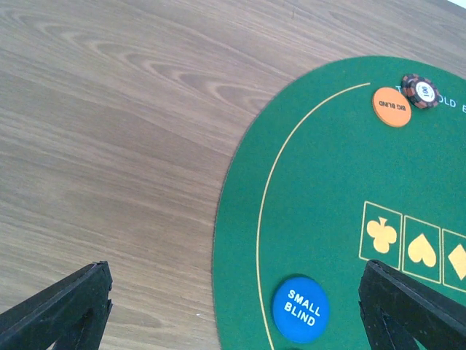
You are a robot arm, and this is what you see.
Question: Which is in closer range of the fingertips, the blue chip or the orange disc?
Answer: The blue chip

